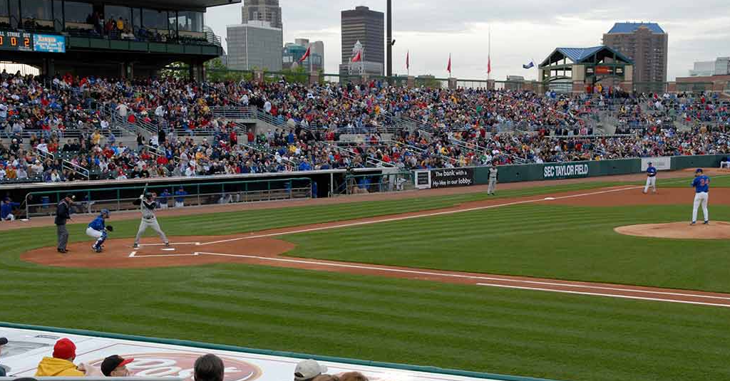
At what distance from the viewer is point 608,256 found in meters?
18.0

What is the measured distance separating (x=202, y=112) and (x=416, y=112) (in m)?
17.1

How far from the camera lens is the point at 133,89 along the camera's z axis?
4210cm

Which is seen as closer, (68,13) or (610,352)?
(610,352)

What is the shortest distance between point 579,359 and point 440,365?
5.88 ft

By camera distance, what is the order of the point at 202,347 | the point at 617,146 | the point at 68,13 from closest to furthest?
the point at 202,347 < the point at 68,13 < the point at 617,146

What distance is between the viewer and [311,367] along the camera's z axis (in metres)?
6.23

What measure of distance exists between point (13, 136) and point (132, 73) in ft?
49.9

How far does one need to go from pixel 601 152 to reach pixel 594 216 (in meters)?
30.0

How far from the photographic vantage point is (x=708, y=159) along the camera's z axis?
57817 mm

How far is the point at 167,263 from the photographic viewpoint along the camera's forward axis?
1880cm

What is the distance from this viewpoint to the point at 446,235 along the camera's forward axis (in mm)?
22877

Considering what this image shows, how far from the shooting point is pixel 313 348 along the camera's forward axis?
10372 millimetres

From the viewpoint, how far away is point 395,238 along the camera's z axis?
22508mm

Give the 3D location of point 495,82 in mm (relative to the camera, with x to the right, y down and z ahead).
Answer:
(11768, -9801, 67132)

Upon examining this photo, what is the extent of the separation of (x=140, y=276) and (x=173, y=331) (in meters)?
5.65

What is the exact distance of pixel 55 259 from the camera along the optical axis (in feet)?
63.9

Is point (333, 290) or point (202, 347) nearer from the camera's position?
point (202, 347)

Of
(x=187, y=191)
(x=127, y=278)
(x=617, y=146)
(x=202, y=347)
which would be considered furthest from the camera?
(x=617, y=146)

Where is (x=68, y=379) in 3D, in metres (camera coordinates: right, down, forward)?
(-2.26, 1.44, 5.69)

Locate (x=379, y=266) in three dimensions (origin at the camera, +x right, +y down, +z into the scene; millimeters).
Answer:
(342, 1782, 17388)

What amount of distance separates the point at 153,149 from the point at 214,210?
561cm

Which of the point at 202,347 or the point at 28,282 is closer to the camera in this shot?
the point at 202,347
